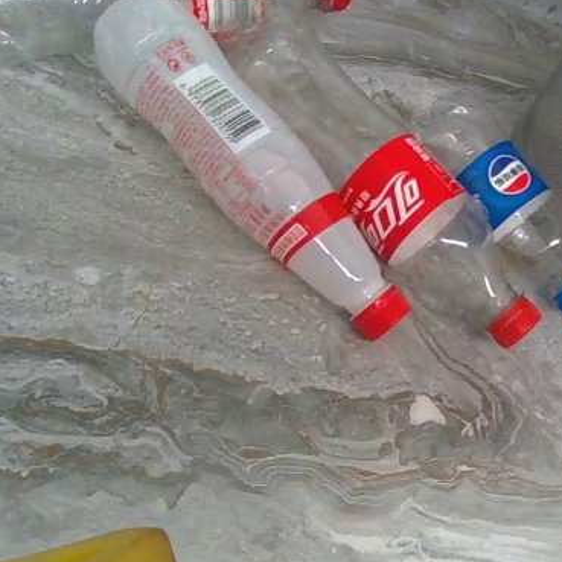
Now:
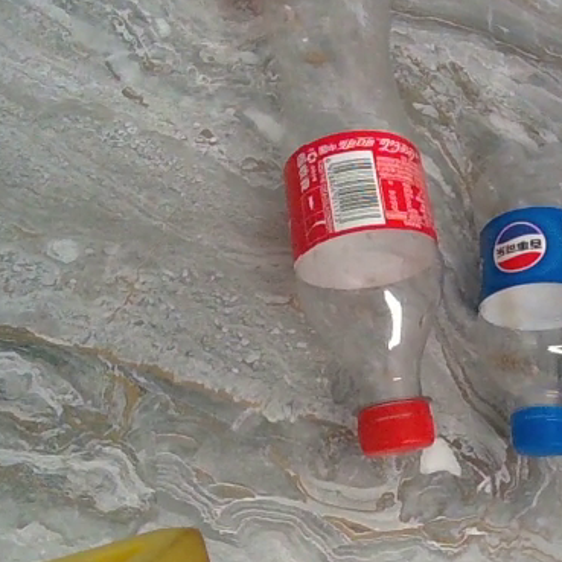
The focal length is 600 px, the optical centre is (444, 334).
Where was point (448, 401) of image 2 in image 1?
[425, 364]
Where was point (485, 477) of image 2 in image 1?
[466, 423]
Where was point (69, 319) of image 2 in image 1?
[101, 328]
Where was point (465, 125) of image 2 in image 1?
hidden
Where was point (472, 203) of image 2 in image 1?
hidden
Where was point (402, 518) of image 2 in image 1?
[402, 462]
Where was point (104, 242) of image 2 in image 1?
[119, 266]
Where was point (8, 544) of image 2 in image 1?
[82, 509]
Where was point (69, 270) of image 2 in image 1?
[94, 290]
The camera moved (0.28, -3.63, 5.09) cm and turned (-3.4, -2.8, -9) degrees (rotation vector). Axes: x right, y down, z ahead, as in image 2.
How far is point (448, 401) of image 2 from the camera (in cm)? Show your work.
Match in image 1: (425, 364)
Lens distortion: small
With the camera's turn undone = (425, 364) rotated by (3.4, 2.8, 9) degrees = (453, 327)
Shift in y = 327 - 401 = -74 px
Pixels from centre = 327 - 334 = -7 px
Depth = (focal length · move down - pixels from centre · move ahead) / shift = (600 · (-3.63) - (-7) · 5.09) / (-74) = (-2178 - (-35.63)) / (-74) = -2142.37 / (-74) = 29.0 cm
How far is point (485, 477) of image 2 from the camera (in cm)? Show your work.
Match in image 1: (466, 423)
Lens distortion: small
With the camera's turn undone = (466, 423) rotated by (3.4, 2.8, 9) degrees = (484, 392)
Shift in y = 392 - 477 = -85 px
Pixels from centre = 392 - 334 = 58 px
Depth = (focal length · move down - pixels from centre · move ahead) / shift = (600 · (-3.63) - 58 · 5.09) / (-85) = (-2178 - 295.22) / (-85) = -2473.22 / (-85) = 29.1 cm
